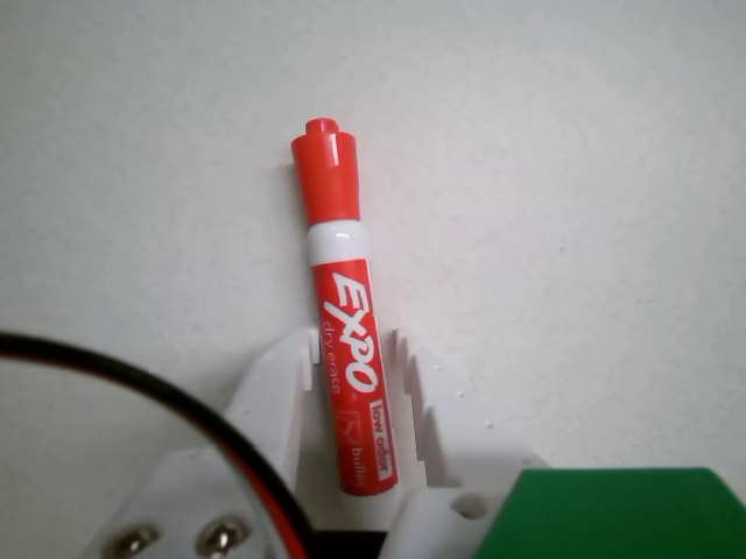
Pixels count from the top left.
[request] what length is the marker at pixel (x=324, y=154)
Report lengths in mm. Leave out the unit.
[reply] 113
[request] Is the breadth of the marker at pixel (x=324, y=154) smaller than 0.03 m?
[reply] yes
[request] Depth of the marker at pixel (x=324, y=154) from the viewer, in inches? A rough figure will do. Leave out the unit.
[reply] 5
